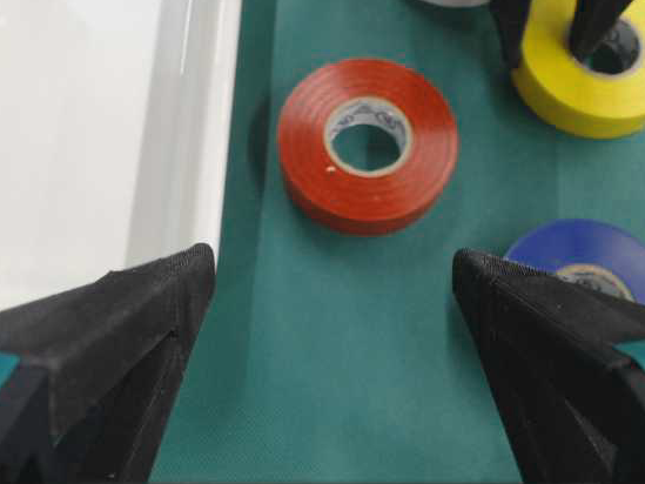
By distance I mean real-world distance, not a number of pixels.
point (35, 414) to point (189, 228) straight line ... 19cm.
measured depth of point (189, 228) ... 27cm.
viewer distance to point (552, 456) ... 12cm.
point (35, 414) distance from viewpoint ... 9cm.
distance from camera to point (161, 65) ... 33cm.
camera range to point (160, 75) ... 33cm.
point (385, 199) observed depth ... 30cm.
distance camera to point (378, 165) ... 32cm.
